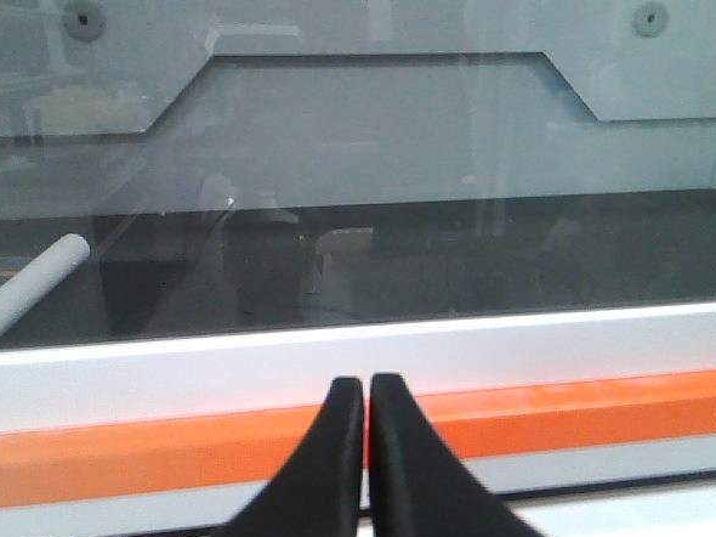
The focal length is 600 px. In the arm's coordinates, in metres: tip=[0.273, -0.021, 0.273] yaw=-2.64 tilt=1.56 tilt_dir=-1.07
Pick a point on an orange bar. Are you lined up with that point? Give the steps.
Orange bar: at (163, 454)
Going straight down, the gripper lands at: (368, 517)
Error right in the image ≈ -0.088 m
Error up in the image ≈ 0.111 m
Image right, in the arm's axes = (cos(yaw), sin(yaw)) = (cos(-2.64), sin(-2.64)) = (-0.877, -0.481)
Image up, in the arm's axes = (-sin(yaw), cos(yaw)) = (0.481, -0.877)
Move = error right × image right + error up × image up = -0.088 × (-0.877, -0.481) + 0.111 × (0.481, -0.877) = (0.131, -0.055) m
Target = tip + move = (0.273, -0.021) + (0.131, -0.055) = (0.404, -0.076) m
Length of the move = √(0.131² + (-0.055)²) = 0.142 m
Lined up (within 0.02 m)? 0.142 ≥ 0.02, so no
